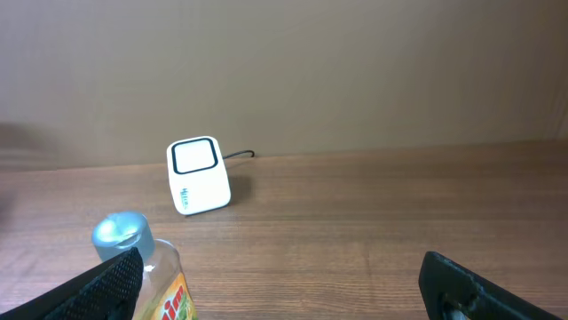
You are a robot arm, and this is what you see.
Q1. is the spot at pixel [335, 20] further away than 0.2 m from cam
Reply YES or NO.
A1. YES

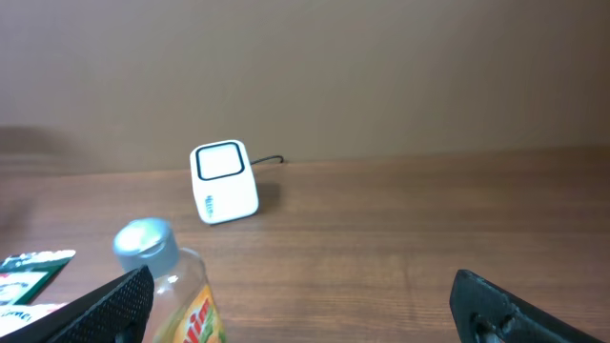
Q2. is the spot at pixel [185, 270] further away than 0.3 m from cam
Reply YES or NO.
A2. NO

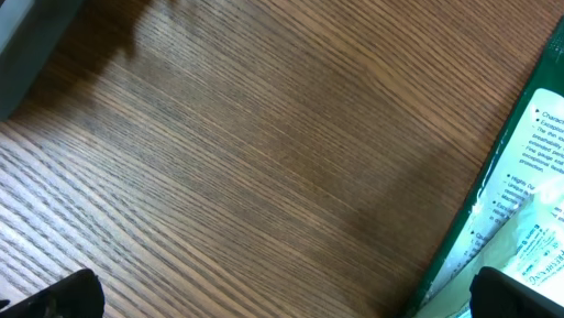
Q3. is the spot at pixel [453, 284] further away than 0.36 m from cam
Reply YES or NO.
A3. NO

